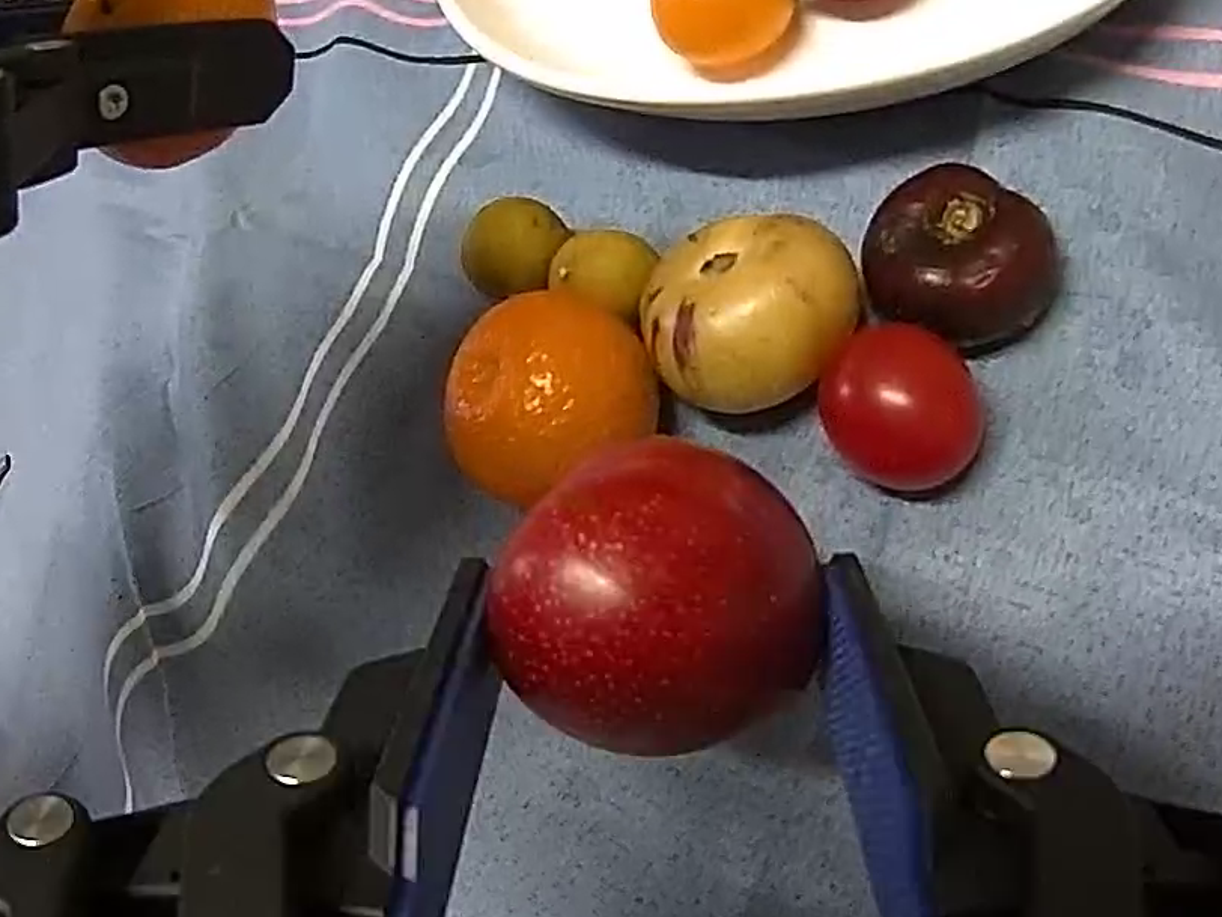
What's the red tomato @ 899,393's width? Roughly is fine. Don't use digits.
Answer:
Three centimetres
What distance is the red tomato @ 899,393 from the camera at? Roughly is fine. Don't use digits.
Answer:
Sixteen centimetres
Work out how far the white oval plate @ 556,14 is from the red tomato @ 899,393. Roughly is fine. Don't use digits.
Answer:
Eighteen centimetres
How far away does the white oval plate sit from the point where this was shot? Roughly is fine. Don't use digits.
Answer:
Twenty-eight centimetres
